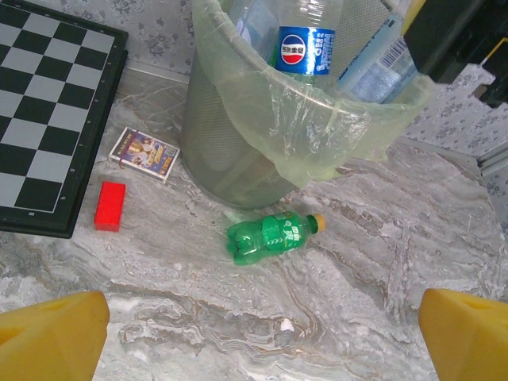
Ignoring left and right, is the bottle-filled bin at <214, 135> up or down from the green bottle at <270, 236> in the picture?
(A) down
(B) up
(B)
To place the bottle-filled bin at <214, 135> at the blue-labelled bottle at <305, 49>, would a person move it down or up in the picture?
(A) down
(B) up
(B)
If someone slid the green bottle at <270, 236> over to the small card box at <144, 154>, would it travel up or down in the frame?
(A) down
(B) up
(B)
Would the green bottle at <270, 236> be too wide for fingers opened to 40 mm?
(A) Yes
(B) No
(A)
To get the blue-labelled bottle at <305, 49> over to the green bottle at <270, 236>, would it have to move closer to the camera or farther from the camera?
(A) closer
(B) farther
(B)
